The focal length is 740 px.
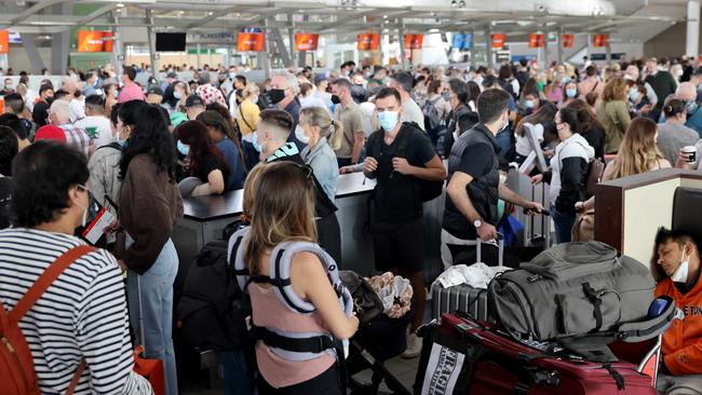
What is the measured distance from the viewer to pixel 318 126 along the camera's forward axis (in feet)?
14.9

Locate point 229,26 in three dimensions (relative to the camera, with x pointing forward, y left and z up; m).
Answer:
(20.30, 3.32, 4.68)

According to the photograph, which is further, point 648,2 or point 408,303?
point 648,2

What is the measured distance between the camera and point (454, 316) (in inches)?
115

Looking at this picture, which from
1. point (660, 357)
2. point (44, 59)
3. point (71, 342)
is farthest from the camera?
point (44, 59)

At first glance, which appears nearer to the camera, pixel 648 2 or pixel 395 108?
pixel 395 108

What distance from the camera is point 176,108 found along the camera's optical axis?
1066cm

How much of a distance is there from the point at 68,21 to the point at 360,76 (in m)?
7.80

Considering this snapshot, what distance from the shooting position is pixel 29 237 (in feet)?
6.59

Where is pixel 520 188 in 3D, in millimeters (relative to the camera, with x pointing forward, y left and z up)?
(6422, -1462, 79)

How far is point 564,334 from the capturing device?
2.71 metres

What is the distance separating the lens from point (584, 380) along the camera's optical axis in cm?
243

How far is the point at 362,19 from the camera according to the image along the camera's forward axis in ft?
75.2

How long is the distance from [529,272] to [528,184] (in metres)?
3.72

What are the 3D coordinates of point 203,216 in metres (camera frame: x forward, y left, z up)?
(4.45, 0.88, -0.11)

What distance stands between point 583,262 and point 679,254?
0.88m

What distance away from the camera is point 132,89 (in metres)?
7.53

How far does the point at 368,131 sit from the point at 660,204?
5040 millimetres

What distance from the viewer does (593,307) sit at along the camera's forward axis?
271 centimetres

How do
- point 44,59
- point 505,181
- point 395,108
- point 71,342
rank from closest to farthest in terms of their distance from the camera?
point 71,342
point 395,108
point 505,181
point 44,59

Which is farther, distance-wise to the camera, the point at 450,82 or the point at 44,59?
the point at 44,59

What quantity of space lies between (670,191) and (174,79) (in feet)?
38.5

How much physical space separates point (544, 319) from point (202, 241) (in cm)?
241
